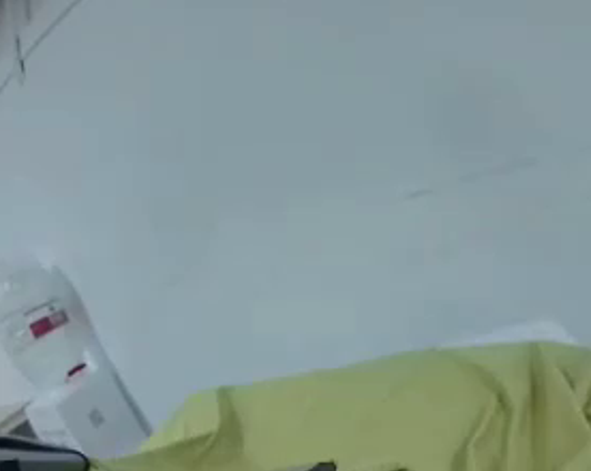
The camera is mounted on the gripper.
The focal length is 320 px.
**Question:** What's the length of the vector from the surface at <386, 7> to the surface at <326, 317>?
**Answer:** Close to 79.6 centimeters.

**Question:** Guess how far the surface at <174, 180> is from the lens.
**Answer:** The surface at <174, 180> sits about 94.9 centimeters away.

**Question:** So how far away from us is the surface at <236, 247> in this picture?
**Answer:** I'd estimate 90.6 centimeters.

